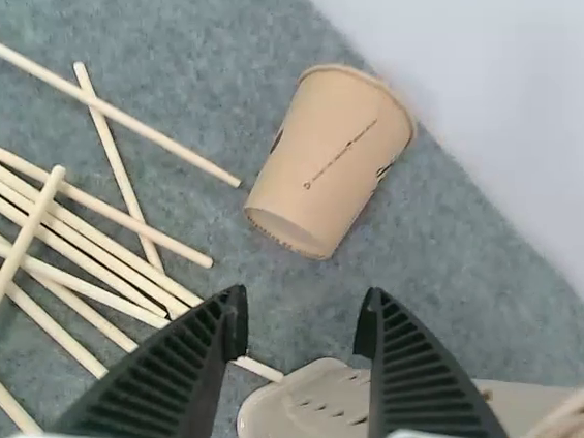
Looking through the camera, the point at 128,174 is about 0.25 meters away.
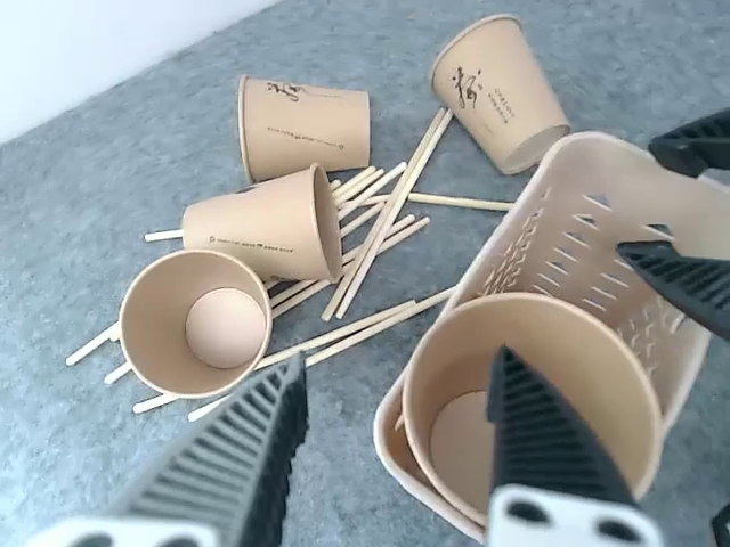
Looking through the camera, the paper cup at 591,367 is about 0.18 meters away.
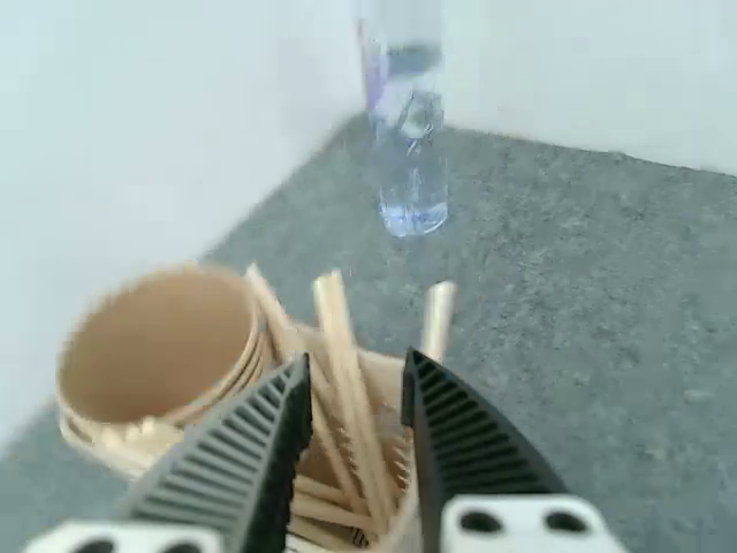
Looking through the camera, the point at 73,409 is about 0.18 meters away.
